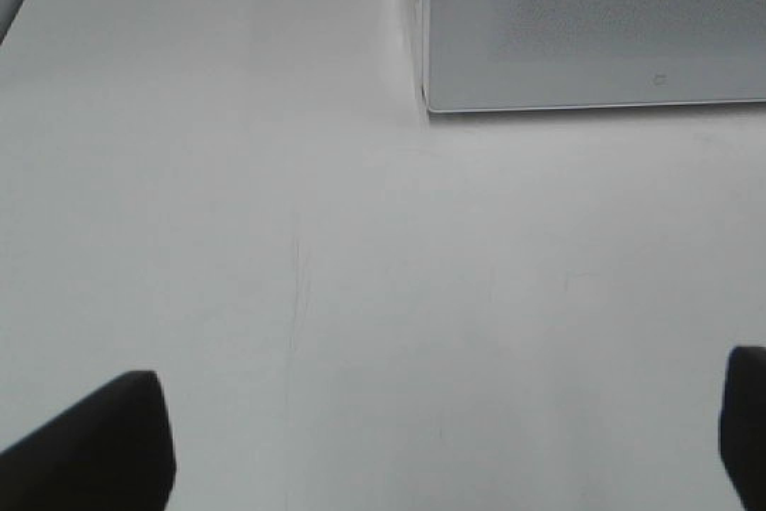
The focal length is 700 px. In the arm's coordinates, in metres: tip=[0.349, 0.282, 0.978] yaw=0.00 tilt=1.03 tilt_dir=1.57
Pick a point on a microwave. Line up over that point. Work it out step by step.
Microwave: at (533, 17)
Going straight down, the gripper lands: below the image
Error right in the image ≈ 0.061 m
Error up in the image ≈ 0.356 m
Image right, in the arm's axes = (cos(yaw), sin(yaw)) = (cos(0.00), sin(0.00)) = (1.000, 0.000)
Image up, in the arm's axes = (-sin(yaw), cos(yaw)) = (0.000, 1.000)
Move = error right * image right + error up * image up = 0.061 * (1.000, 0.000) + 0.356 * (0.000, 1.000) = (0.061, 0.356) m
Target = tip + move = (0.349, 0.282) + (0.061, 0.356) = (0.410, 0.638) m
Distance to move = sqrt(0.061^2 + 0.356^2) = 0.361 m
Lined up before the move (within 0.02 m)? 0.361 >= 0.02, so no
